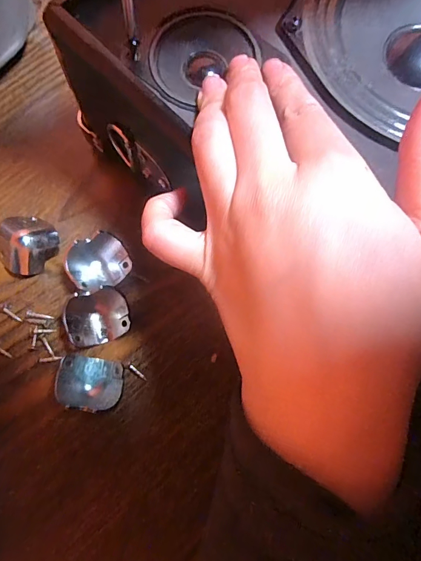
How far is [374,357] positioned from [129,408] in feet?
0.48

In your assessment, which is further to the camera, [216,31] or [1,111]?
[1,111]

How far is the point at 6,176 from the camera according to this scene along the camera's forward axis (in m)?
0.25

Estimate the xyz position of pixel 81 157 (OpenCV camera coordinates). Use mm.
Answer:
(-87, -82, 254)

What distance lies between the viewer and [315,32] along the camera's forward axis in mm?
178

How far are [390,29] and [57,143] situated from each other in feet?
0.67

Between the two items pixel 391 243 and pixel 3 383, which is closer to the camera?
pixel 391 243

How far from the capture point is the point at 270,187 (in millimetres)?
122

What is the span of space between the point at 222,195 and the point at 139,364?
0.420 ft

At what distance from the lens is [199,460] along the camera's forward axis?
0.21 m

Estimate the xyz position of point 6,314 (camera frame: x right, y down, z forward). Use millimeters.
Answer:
(-124, 21, 226)

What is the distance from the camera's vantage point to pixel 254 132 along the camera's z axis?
0.428ft

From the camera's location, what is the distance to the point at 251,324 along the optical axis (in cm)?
13.0

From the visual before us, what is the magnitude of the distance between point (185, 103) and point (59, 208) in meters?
0.12

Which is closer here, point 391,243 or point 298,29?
point 391,243

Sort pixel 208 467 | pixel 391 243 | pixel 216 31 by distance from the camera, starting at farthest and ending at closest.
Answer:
pixel 208 467 > pixel 216 31 > pixel 391 243

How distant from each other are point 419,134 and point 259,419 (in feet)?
0.34

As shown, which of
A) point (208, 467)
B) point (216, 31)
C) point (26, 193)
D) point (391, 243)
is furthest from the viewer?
point (26, 193)

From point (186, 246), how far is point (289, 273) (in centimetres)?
4.2

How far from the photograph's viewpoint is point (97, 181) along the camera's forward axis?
25.2 cm

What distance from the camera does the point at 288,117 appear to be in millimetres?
146

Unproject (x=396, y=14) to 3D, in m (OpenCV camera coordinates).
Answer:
(0.092, -0.133, 0.199)

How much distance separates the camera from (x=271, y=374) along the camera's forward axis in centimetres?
12.5
